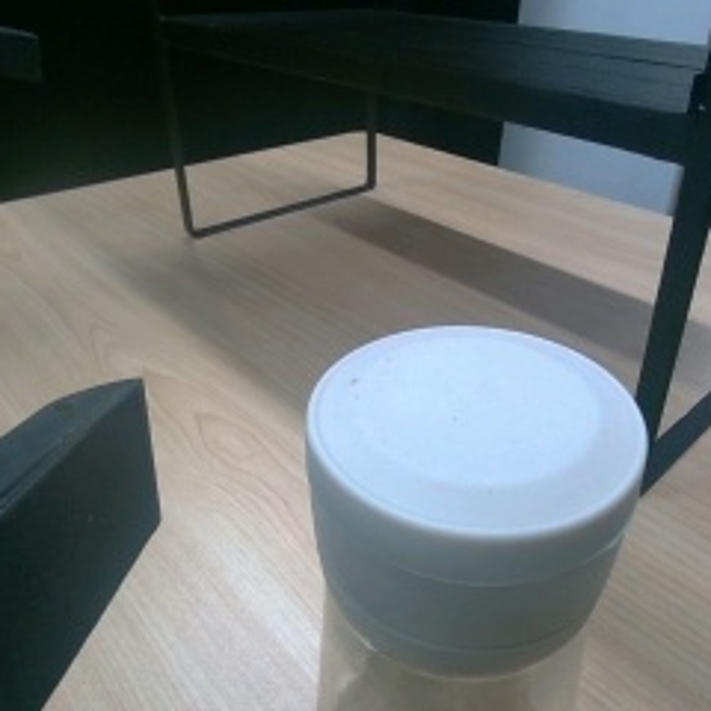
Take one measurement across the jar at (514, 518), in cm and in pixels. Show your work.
Actual span ≈ 5.5 cm
Opposite edges: (315, 518), (632, 518)
Span in pixels = 632 - 315 = 317 px
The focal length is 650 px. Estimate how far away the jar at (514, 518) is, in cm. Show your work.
Distance = focal length · actual span / span in pixels = 650 · 5.5 / 317 = 11.3 cm
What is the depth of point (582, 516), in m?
0.10
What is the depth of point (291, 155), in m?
0.80
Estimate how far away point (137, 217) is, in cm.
61.2
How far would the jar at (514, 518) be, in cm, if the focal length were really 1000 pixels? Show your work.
Distance = focal length · actual span / span in pixels = 1000 · 5.5 / 317 = 17.4 cm
